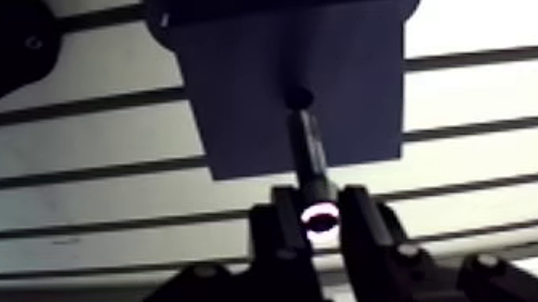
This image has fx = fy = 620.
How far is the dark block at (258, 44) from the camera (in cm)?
19.7
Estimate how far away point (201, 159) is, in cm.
34.3
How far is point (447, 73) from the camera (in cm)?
28.7
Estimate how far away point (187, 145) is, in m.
0.328
